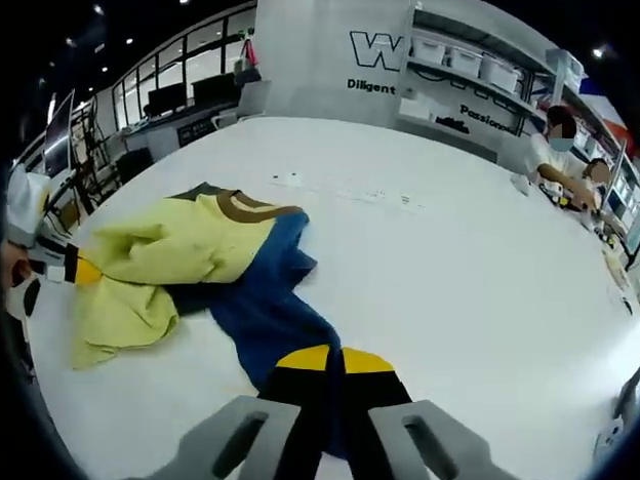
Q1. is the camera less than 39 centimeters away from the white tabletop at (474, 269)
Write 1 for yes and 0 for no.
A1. 1

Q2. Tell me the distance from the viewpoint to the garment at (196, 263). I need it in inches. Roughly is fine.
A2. Approximately 6 inches

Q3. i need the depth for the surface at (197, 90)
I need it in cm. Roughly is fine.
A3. Approximately 244 centimeters

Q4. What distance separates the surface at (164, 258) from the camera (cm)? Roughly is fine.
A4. Approximately 15 centimeters

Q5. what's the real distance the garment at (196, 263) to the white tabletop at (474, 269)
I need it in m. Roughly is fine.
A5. Approximately 0.31 meters

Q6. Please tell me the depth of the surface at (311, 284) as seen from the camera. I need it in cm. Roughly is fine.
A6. Approximately 21 centimeters

